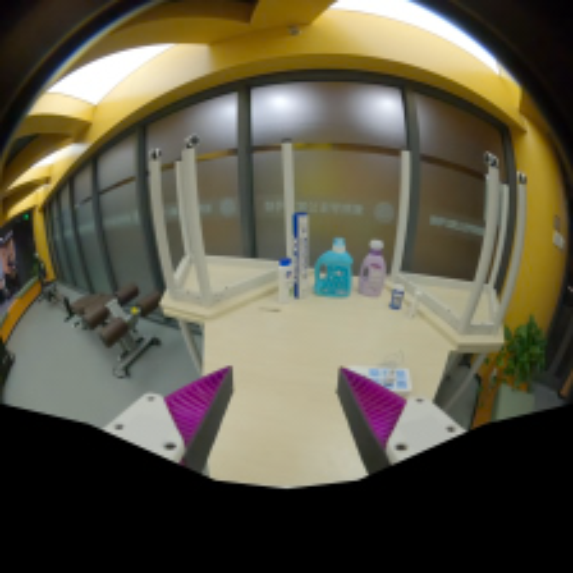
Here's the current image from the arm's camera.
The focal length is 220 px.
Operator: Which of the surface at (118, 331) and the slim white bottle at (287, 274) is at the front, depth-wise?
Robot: slim white bottle at (287, 274)
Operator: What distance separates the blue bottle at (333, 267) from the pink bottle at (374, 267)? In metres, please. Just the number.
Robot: 0.20
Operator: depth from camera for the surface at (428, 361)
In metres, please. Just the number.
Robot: 0.64
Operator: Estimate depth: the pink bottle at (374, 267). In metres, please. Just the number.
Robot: 0.99
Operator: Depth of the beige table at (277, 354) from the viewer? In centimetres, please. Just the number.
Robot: 73
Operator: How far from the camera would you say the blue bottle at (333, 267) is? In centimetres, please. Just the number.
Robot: 101
